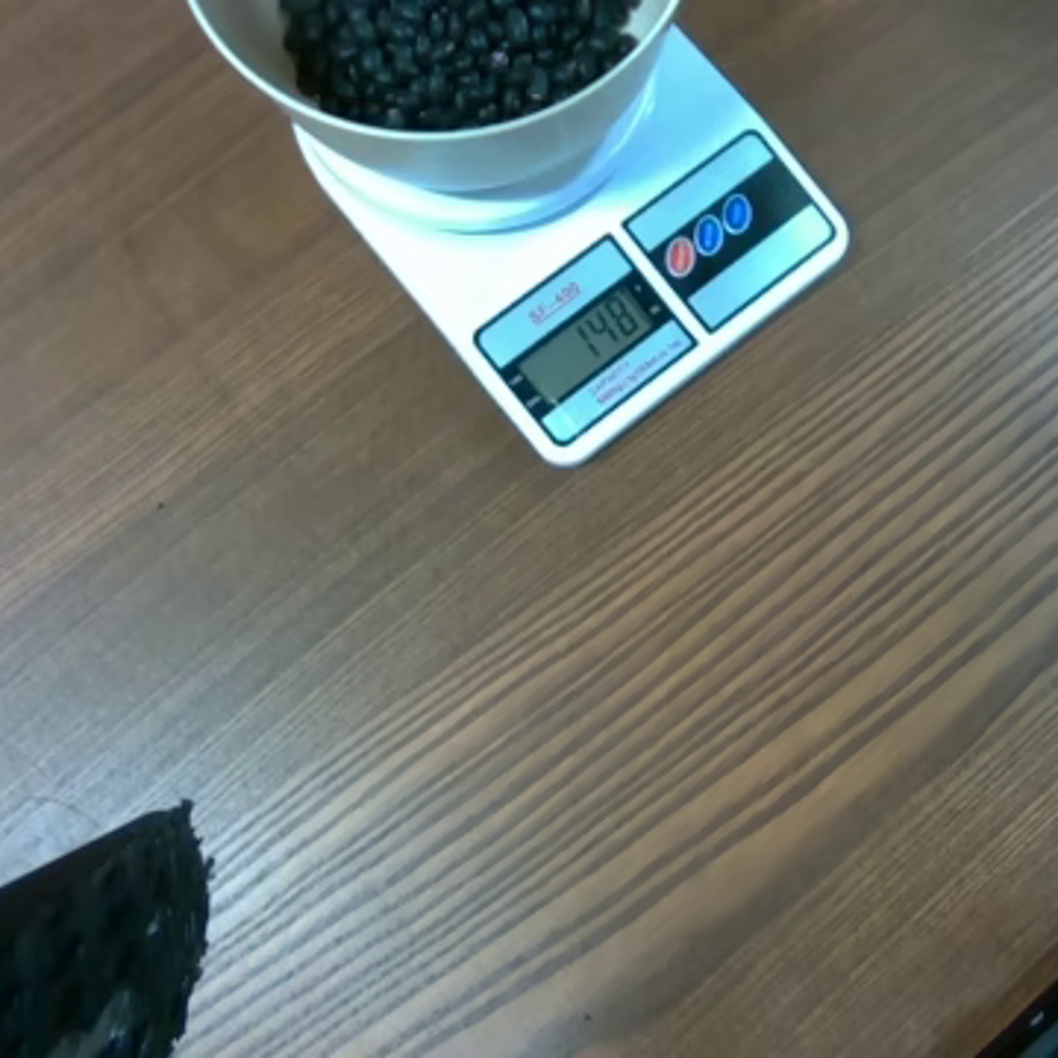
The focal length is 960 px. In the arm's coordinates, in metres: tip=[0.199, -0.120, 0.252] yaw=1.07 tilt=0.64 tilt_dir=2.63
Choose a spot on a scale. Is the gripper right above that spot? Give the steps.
Scale: pixel (606, 324)
Spot straight below the gripper: (662, 750)
Gap right in the image ~ -0.022 m
Gap up in the image ~ 0.160 m
Image right, in the arm's axes = (cos(yaw), sin(yaw)) = (cos(1.07), sin(1.07)) = (0.480, 0.877)
Image up, in the arm's axes = (-sin(yaw), cos(yaw)) = (-0.877, 0.480)
Move = gap right * image right + gap up * image up = -0.022 * (0.480, 0.877) + 0.160 * (-0.877, 0.480) = (-0.151, 0.058) m
Goal = tip + move = (0.199, -0.120) + (-0.151, 0.058) = (0.048, -0.062) m
Length of the move = sqrt((-0.151)**2 + 0.058**2) = 0.162 m
Lined up (within 0.02 m)? 0.162 >= 0.02, so no
